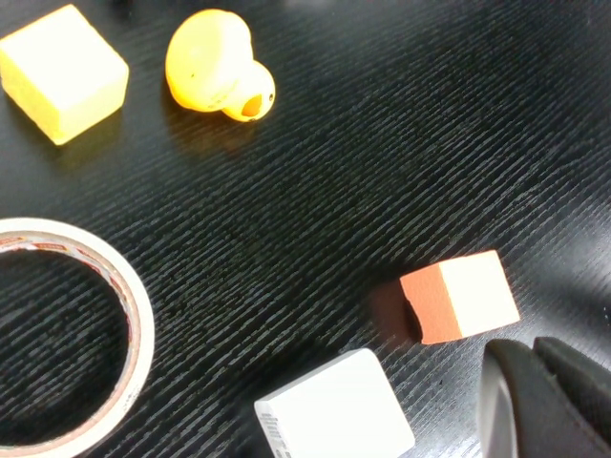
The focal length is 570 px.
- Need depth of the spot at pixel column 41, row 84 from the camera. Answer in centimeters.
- 23.1 cm.
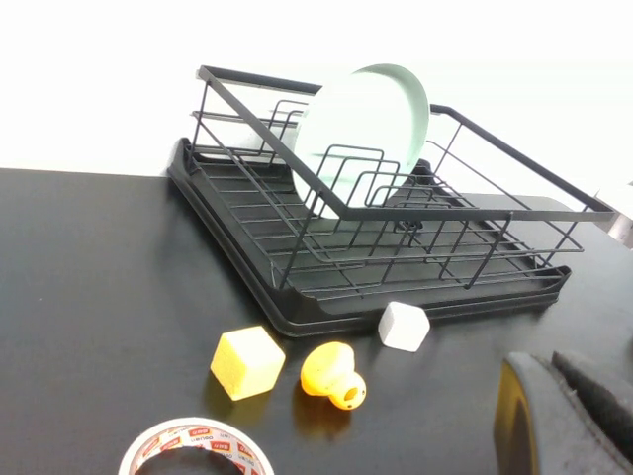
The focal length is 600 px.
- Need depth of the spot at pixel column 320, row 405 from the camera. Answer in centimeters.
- 46.2 cm.
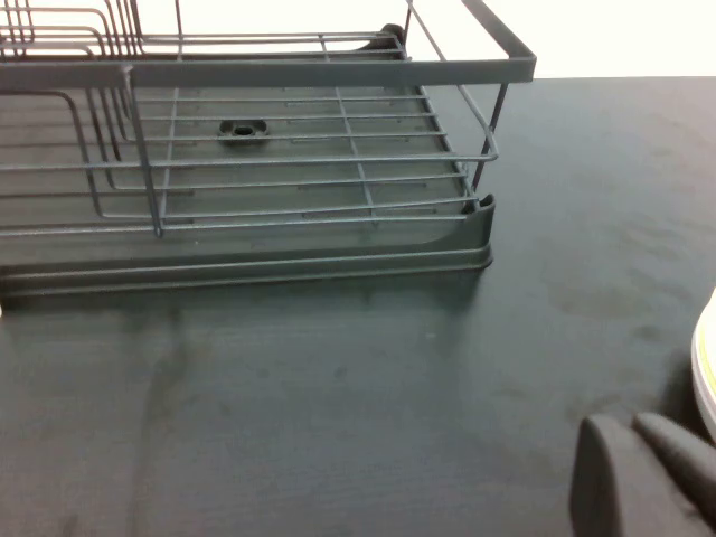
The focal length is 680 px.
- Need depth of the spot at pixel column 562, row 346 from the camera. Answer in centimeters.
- 35.5 cm.
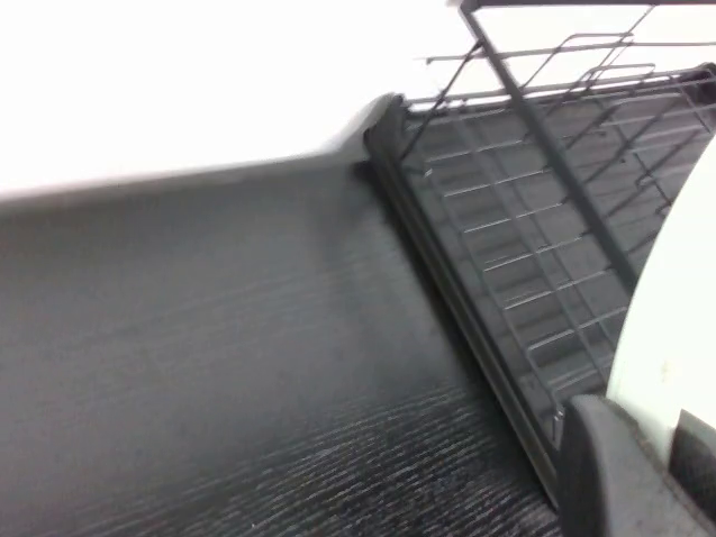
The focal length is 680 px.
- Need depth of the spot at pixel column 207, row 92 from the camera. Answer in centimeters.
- 39.9 cm.
